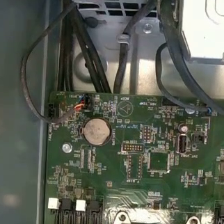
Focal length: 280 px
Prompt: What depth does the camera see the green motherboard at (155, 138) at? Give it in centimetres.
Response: 21.1cm

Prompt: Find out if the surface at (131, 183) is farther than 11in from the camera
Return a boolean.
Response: False

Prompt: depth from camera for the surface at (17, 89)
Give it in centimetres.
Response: 18.3cm

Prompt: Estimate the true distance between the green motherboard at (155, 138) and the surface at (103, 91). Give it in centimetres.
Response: 5.8cm

